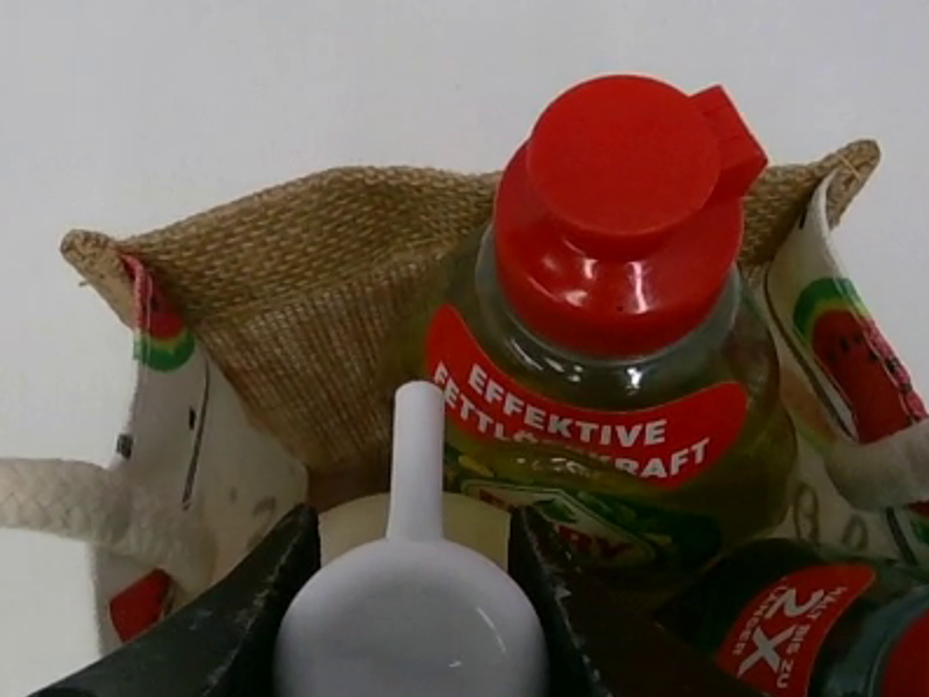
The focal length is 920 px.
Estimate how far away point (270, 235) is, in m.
0.16
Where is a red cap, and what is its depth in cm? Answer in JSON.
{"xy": [618, 199], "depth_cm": 9.7}
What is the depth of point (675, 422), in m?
0.13
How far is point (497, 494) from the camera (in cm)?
16.7
